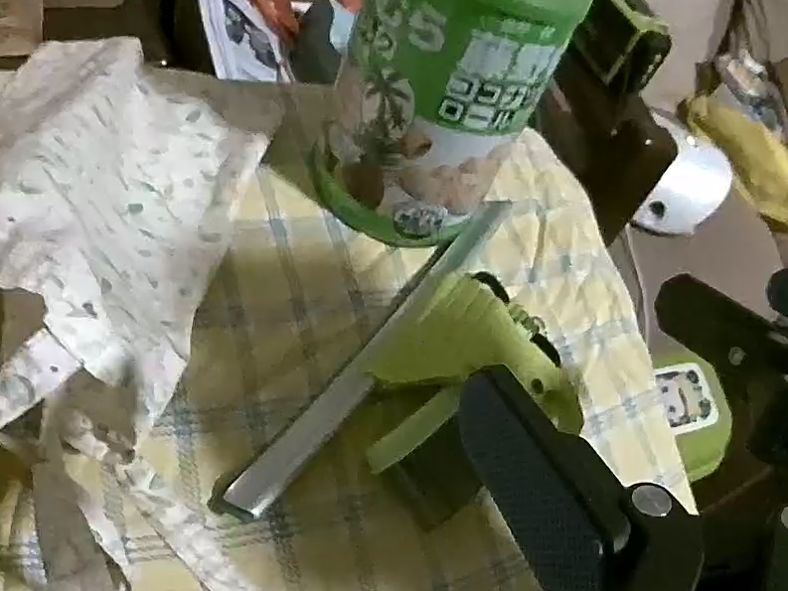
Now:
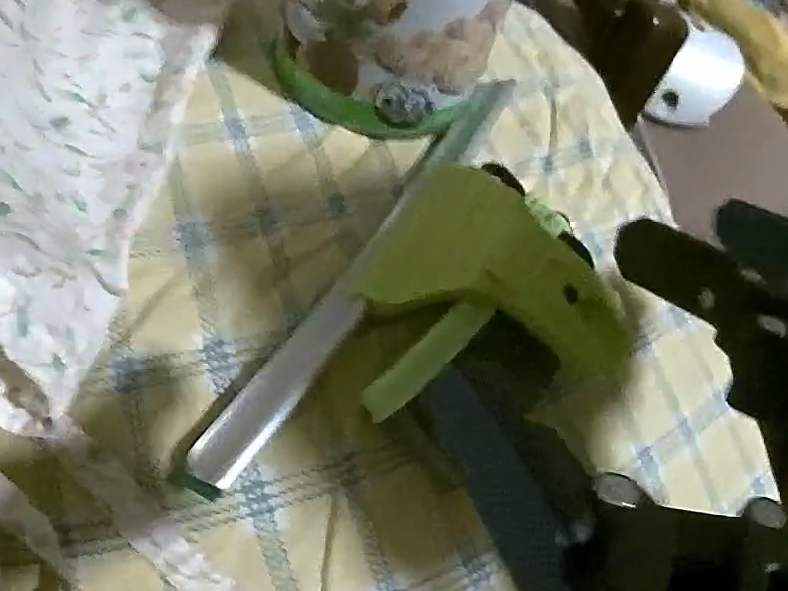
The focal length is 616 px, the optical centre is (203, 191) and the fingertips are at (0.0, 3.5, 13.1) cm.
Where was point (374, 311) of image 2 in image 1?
[379, 387]
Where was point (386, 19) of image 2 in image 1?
[412, 154]
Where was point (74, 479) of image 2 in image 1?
[134, 500]
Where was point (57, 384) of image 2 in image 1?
[142, 425]
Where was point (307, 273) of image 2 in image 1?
[330, 353]
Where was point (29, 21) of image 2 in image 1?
[114, 116]
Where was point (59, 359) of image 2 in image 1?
[145, 406]
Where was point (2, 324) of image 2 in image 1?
[113, 376]
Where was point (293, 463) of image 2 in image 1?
[307, 501]
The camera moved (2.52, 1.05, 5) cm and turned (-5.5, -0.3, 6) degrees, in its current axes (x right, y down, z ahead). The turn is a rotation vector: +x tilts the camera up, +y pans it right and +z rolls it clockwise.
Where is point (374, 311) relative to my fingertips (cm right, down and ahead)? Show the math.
Match in image 1: (379, 387)
Lens distortion: too large to triangulate
Depth by eye ~ 19.4 cm
Right of the camera ~ 5.6 cm
Down from the camera ~ 3.9 cm
Offset = (right, down, depth) - fingertips = (5.6, 3.9, 19.4) - (0.0, 3.5, 13.1) = (5.6, 0.4, 6.3) cm
Between the fingers? no
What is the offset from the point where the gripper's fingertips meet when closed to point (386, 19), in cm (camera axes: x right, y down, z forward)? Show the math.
Match in image 1: (412, 154)
Lens distortion: too large to triangulate
Depth by eye ~ 20.9 cm
Right of the camera ~ 6.6 cm
Down from the camera ~ -6.2 cm
Offset = (right, down, depth) - fingertips = (6.6, -6.2, 20.9) - (0.0, 3.5, 13.1) = (6.6, -9.7, 7.8) cm
Between the fingers? no
